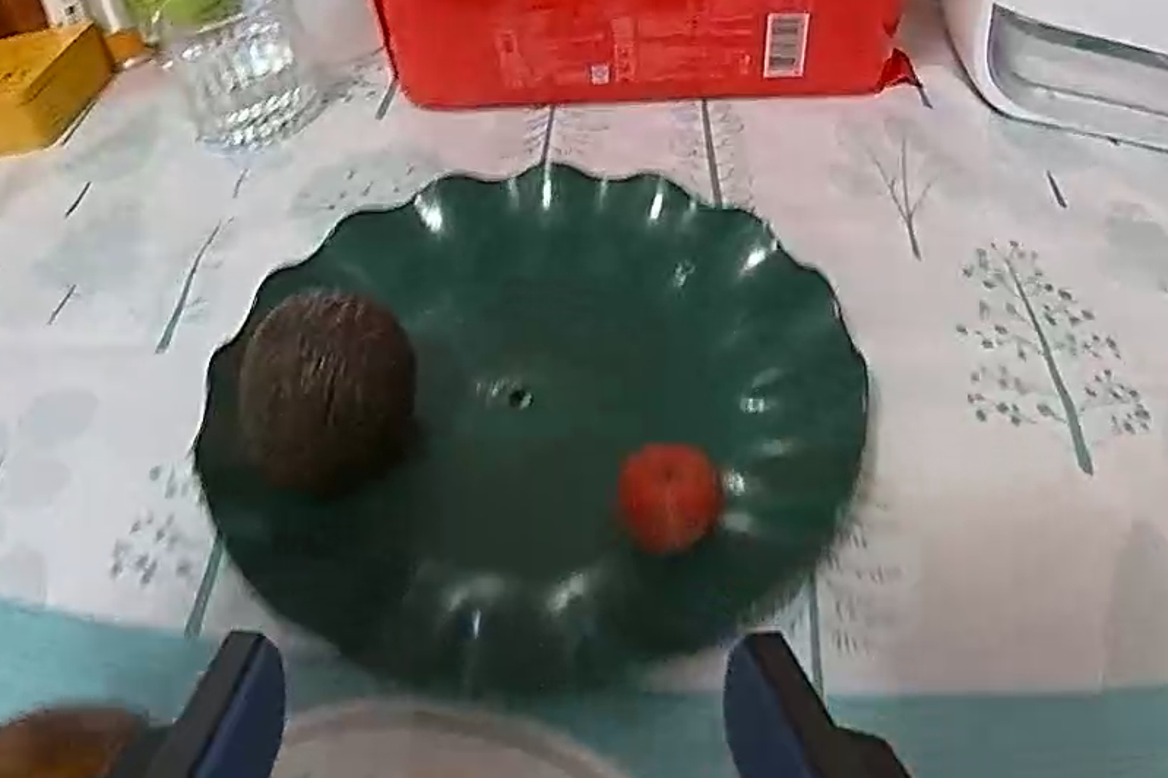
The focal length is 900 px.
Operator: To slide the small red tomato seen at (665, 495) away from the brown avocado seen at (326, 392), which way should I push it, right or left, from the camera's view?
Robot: right
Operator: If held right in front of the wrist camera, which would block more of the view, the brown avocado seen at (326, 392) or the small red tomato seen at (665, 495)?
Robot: the brown avocado
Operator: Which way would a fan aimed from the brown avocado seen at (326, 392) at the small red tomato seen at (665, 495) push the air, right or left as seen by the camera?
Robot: right
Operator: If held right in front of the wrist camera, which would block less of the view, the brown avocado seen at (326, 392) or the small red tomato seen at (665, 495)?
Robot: the small red tomato
